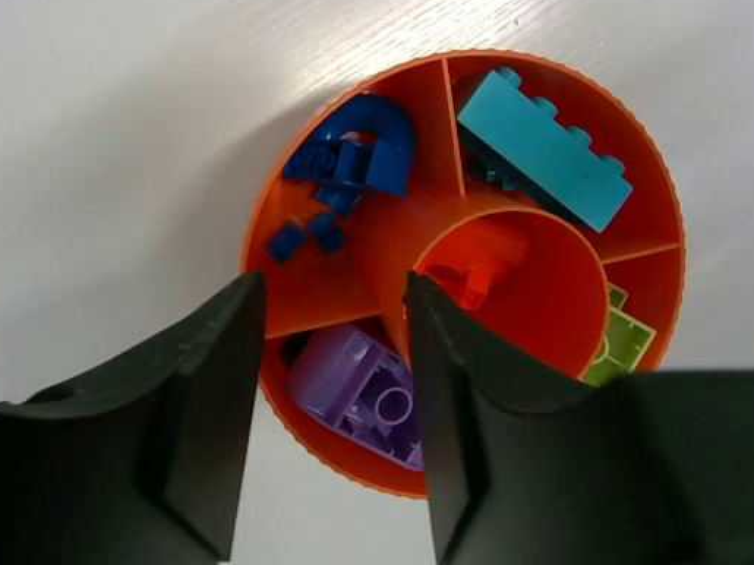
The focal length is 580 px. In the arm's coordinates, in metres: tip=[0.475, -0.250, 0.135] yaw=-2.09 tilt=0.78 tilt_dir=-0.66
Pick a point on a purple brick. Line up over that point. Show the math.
Purple brick: at (362, 390)
Going straight down, the gripper lands at: (315, 241)
Offset right in the image ~ 0.012 m
Offset up in the image ~ -0.044 m
Image right, in the arm's axes = (cos(yaw), sin(yaw)) = (cos(-2.09), sin(-2.09)) = (-0.496, -0.868)
Image up, in the arm's axes = (-sin(yaw), cos(yaw)) = (0.868, -0.496)
Move = offset right * image right + offset up * image up = 0.012 * (-0.496, -0.868) + (-0.044) * (0.868, -0.496) = (-0.044, 0.011) m
Goal = tip + move = (0.475, -0.250) + (-0.044, 0.011) = (0.431, -0.239) m
Distance to move = sqrt((-0.044)**2 + 0.011**2) = 0.045 m
Lined up before the move (within 0.02 m)? 0.045 >= 0.02, so no
